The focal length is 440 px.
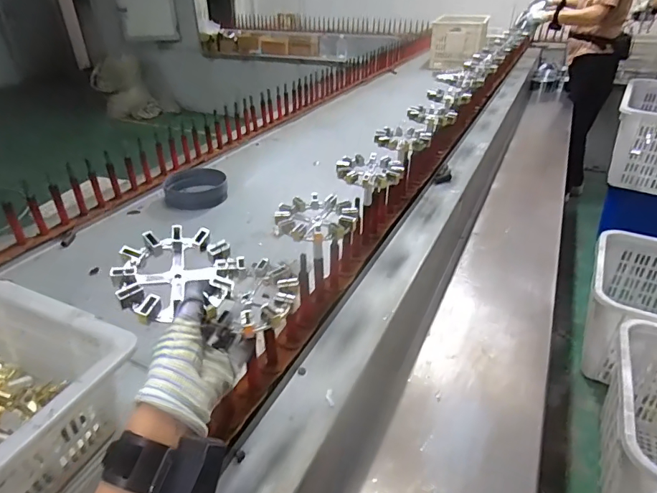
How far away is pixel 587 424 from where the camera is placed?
1.444m

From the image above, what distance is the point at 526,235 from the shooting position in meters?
1.295

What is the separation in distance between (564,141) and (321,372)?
5.541ft

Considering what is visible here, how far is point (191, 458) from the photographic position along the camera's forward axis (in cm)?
31.3

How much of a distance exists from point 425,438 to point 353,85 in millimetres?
1687

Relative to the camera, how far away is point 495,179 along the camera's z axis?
1615 mm

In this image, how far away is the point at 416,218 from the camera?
1.034m

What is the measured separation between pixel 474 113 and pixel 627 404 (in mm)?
1077

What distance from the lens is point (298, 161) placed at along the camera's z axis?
133.7cm

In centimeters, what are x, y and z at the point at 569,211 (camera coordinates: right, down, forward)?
(139.0, -20.3, 251.9)

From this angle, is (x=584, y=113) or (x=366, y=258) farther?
(x=584, y=113)

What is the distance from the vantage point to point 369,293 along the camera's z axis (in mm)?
794

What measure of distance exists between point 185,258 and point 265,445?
262 millimetres

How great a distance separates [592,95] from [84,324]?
252.6 centimetres

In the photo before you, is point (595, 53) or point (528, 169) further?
point (595, 53)

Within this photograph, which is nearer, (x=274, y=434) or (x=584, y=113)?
(x=274, y=434)

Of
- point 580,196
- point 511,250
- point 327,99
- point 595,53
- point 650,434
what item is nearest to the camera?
point 511,250

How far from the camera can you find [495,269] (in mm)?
1153

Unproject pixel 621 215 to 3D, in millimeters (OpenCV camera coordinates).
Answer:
(1456, -154, 2178)

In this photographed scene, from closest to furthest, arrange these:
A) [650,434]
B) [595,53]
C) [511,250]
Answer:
[511,250] → [650,434] → [595,53]

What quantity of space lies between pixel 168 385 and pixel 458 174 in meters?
1.057

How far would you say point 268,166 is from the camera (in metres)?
1.297

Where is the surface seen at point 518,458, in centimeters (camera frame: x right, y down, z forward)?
(31.2, 34.8, 71.8)
